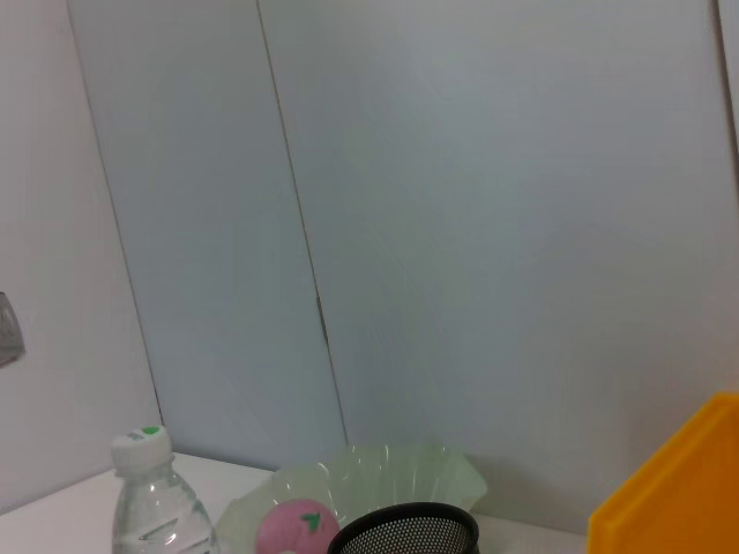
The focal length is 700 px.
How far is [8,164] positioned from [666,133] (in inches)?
30.16

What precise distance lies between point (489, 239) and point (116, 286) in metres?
0.611

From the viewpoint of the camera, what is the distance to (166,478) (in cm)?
40.6

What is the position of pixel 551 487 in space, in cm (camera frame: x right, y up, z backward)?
(13.8, -16.6, -55.9)

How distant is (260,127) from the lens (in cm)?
70.2

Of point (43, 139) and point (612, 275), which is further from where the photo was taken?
point (43, 139)

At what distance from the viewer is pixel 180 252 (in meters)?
0.862

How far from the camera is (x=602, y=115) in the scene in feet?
1.519

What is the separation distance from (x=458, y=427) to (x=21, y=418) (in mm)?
577

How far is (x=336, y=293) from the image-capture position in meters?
0.679

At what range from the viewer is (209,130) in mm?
763

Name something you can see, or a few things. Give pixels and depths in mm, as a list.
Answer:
- peach (298, 530): 537 mm

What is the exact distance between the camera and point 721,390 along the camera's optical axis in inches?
17.76

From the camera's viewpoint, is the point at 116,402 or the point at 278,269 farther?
the point at 116,402

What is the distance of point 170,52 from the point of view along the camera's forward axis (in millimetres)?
784

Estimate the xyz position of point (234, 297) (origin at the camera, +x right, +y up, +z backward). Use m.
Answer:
(-0.163, -0.021, -0.801)

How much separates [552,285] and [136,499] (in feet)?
1.028

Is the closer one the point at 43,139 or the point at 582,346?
the point at 582,346
